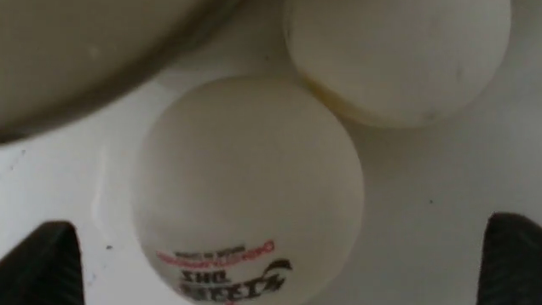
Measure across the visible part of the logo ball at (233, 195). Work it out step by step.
True size ~ 3.8 cm
Edges: (131, 195), (364, 195)
Size in the image = 364 - 131 = 233 px
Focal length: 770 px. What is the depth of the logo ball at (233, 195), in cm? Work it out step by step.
Depth = focal length * true size / size in the image = 770 * 3.8 / 233 = 12.6 cm
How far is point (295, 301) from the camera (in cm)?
12.3
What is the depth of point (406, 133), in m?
0.157
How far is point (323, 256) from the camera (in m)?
0.121
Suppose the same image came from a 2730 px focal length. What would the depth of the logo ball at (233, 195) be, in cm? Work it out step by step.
Depth = focal length * true size / size in the image = 2730 * 3.8 / 233 = 44.5 cm
